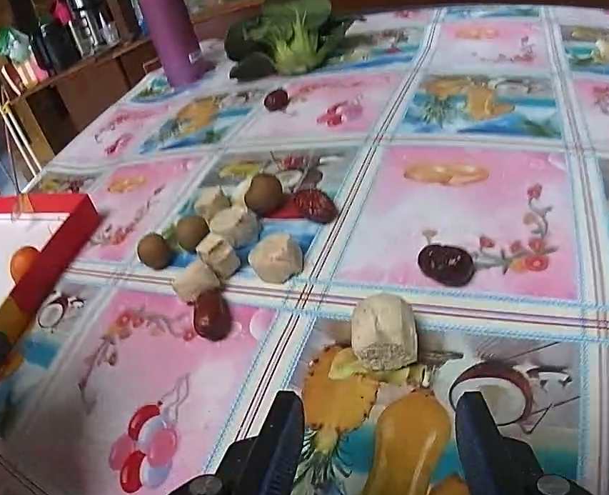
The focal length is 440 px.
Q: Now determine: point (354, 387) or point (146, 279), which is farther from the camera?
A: Point (146, 279).
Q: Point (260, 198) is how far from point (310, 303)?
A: 88 millimeters.
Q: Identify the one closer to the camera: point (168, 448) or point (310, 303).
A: Point (168, 448).
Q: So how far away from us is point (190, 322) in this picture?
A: 232 millimeters.
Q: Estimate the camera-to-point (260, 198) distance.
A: 275 millimeters.
